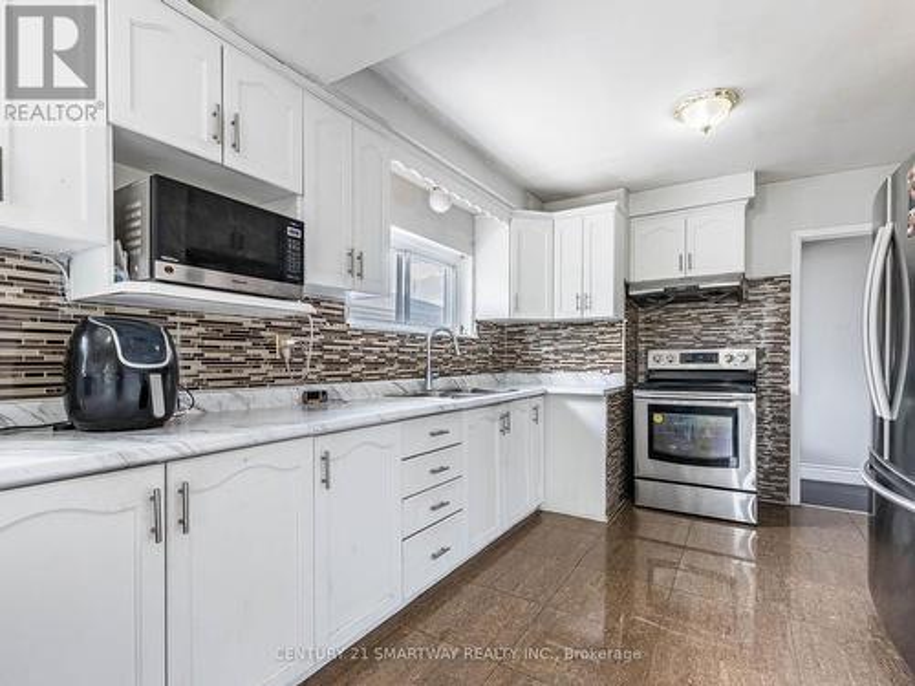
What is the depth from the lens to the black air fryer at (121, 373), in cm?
123.1
